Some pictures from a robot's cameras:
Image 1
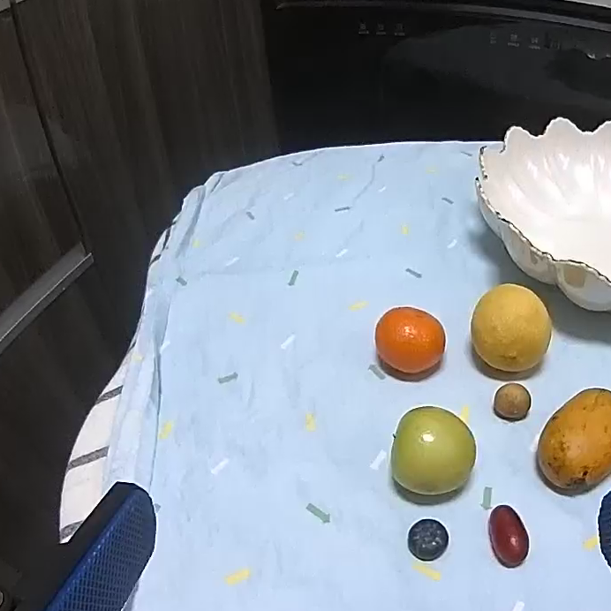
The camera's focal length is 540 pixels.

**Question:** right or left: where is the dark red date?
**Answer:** Right.

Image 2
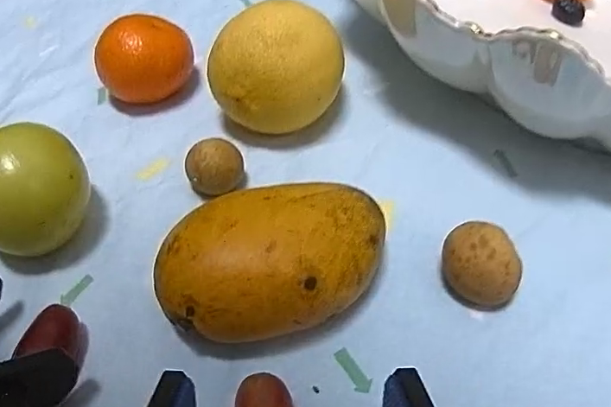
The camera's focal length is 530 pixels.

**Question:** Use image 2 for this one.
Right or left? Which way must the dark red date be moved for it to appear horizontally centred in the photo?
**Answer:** Right.

